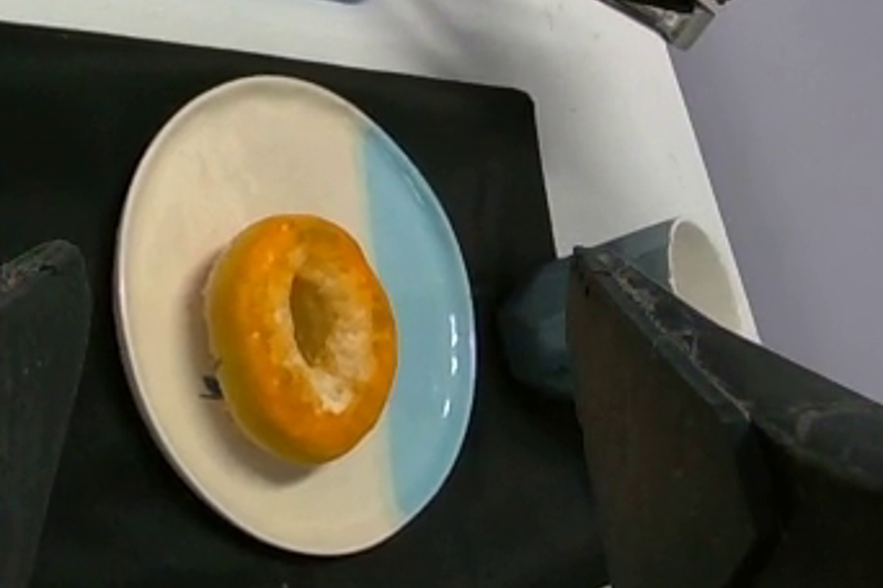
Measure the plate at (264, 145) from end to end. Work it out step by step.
Real span ≈ 20.7 cm
Endpoints: (295, 81), (295, 550)
Span in the image = 550 - 81 = 469 px
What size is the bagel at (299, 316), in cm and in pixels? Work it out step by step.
Real span ≈ 9.5 cm
Endpoints: (281, 218), (326, 459)
Span in the image = sqrt((326 - 281)^2 + (459 - 218)^2) = 245 px
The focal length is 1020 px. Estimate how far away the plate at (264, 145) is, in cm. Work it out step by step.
Depth = focal length * real span / span in the image = 1020 * 20.7 / 469 = 45.0 cm
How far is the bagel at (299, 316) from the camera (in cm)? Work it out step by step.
Depth = focal length * real span / span in the image = 1020 * 9.5 / 245 = 39.6 cm
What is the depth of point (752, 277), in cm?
88.4
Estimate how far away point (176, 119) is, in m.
0.42
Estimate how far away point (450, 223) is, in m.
0.54
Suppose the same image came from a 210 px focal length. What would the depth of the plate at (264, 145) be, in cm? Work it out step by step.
Depth = focal length * real span / span in the image = 210 * 20.7 / 469 = 9.3 cm
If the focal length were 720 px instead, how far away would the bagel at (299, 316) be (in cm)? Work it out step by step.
Depth = focal length * real span / span in the image = 720 * 9.5 / 245 = 27.9 cm
